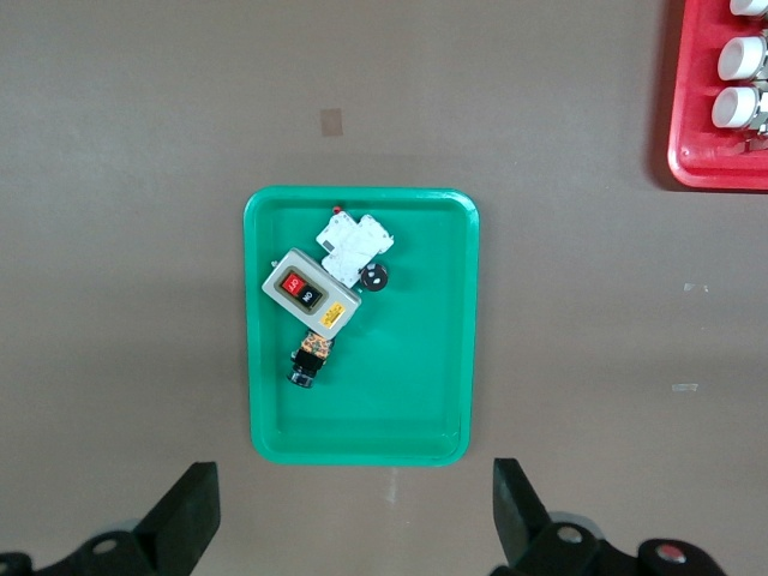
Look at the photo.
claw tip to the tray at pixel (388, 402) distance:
42 centimetres
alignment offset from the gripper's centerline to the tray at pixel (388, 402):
1 centimetre to the right / 11 centimetres down
